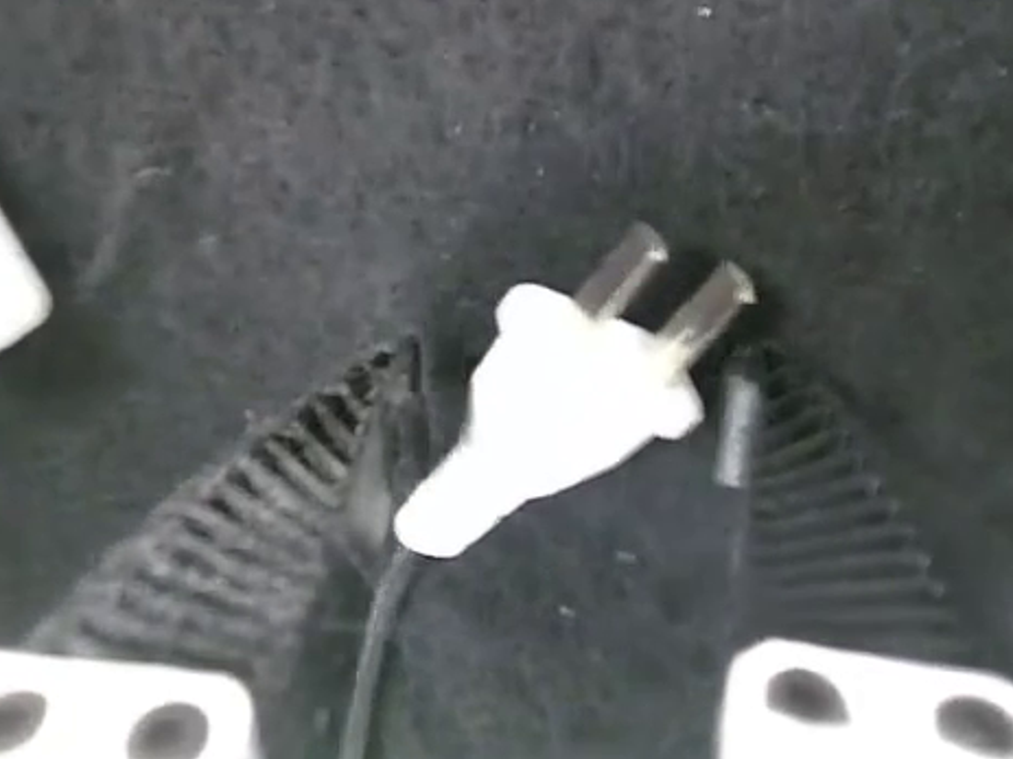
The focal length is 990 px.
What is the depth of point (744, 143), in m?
0.11
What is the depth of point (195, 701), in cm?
7.5
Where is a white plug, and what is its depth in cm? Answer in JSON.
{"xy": [574, 388], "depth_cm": 11.3}
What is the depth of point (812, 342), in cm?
11.3
